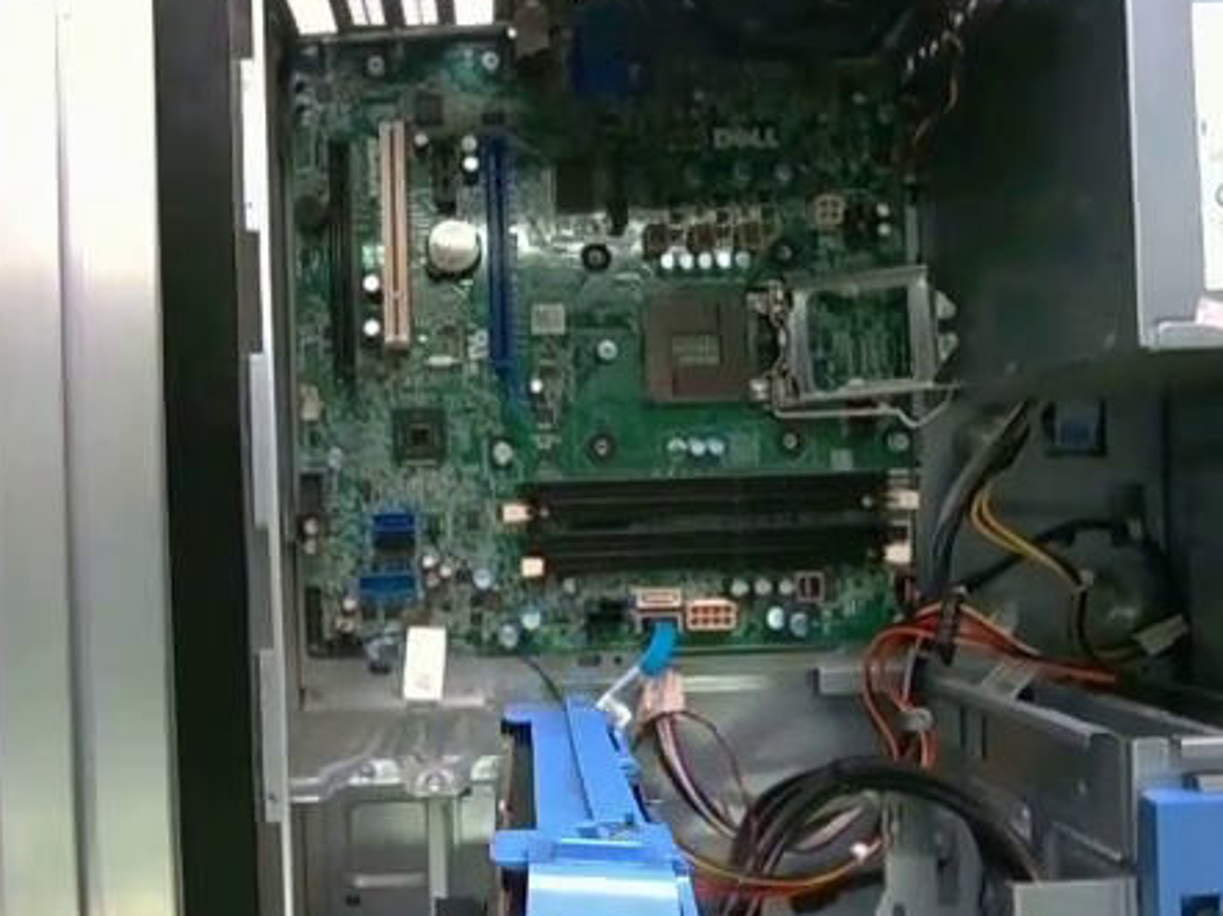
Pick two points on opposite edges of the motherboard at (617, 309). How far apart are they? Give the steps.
Physical span ≈ 21.6 cm
Endpoints: (614, 97), (624, 642)
Span in the image = √((624 − 614)² + (642 − 97)²) = 545 px
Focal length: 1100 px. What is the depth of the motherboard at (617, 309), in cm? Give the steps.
Depth = focal length × physical span / span in the image = 1100 × 21.6 / 545 = 43.6 cm
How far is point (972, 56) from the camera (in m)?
0.387
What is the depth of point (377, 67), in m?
0.428
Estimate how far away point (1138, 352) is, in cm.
30.3
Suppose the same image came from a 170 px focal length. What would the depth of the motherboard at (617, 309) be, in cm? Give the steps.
Depth = focal length × physical span / span in the image = 170 × 21.6 / 545 = 6.7 cm
